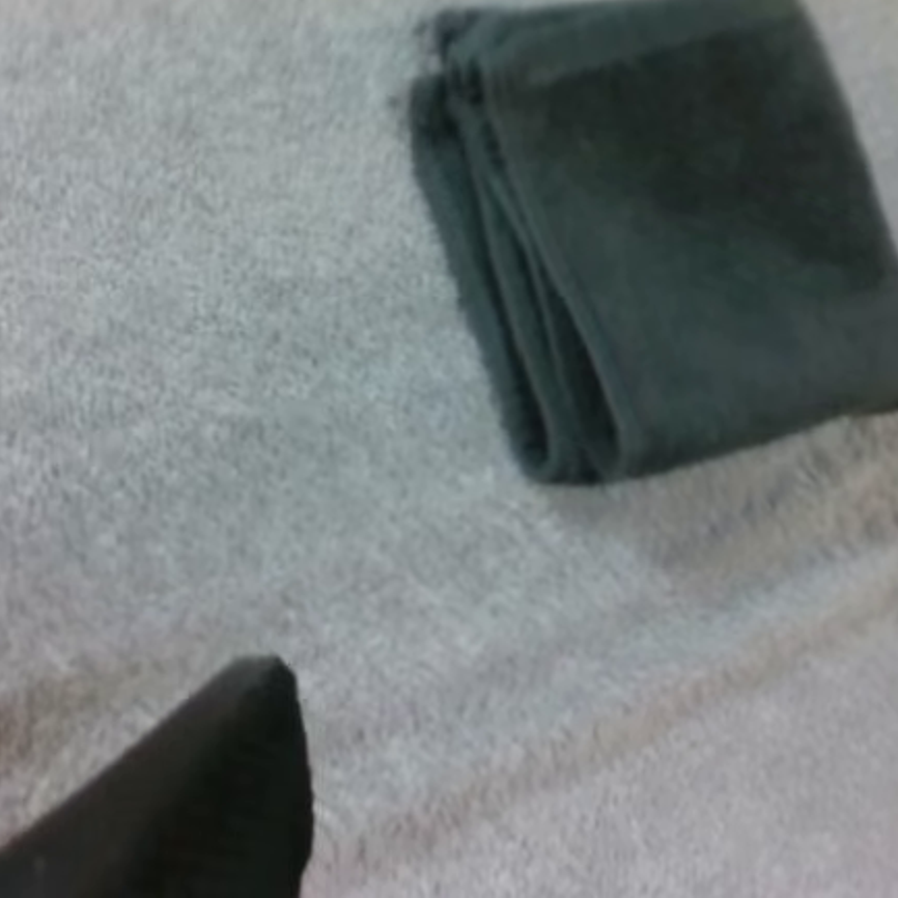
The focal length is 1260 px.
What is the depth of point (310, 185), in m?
0.339
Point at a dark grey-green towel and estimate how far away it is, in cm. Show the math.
Position in the image: (643, 166)
Endpoints: (610, 1), (719, 453)
Apparent span = √((719 - 610)² + (453 - 1)²) = 465 px
Actual span ≈ 14.7 cm
Depth = focal length · actual span / apparent span = 1260 · 14.7 / 465 = 39.8 cm
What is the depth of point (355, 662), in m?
0.308
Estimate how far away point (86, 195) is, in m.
0.308
